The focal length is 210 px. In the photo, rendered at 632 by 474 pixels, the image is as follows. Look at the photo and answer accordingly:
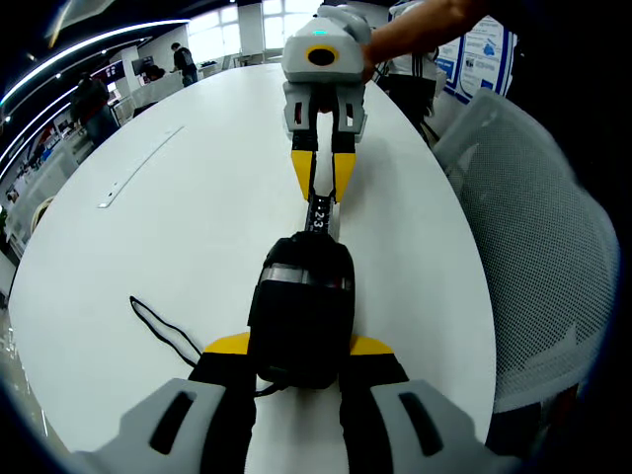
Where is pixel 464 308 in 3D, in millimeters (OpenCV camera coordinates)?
(157, 71, 153)

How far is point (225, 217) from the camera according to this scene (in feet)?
0.706

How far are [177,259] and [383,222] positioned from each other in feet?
0.731

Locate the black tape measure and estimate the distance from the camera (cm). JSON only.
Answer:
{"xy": [301, 316], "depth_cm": 8.0}

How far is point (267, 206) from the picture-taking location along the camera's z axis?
0.225m

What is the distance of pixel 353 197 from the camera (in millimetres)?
236

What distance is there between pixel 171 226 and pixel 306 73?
0.222 meters

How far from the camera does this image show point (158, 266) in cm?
17.6

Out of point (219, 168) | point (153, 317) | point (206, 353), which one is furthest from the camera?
point (219, 168)

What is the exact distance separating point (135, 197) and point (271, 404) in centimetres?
33.6

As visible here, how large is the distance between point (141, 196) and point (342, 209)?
30.2cm

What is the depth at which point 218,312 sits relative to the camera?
15.4cm

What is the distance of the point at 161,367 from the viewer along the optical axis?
117 mm

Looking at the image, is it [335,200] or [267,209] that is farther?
[267,209]

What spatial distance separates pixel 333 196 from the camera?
0.193 m

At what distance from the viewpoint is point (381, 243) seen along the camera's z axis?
0.199m

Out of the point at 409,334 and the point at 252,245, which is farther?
the point at 252,245

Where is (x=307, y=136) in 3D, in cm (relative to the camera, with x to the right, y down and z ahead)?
(0.0, -9.6, 18.0)
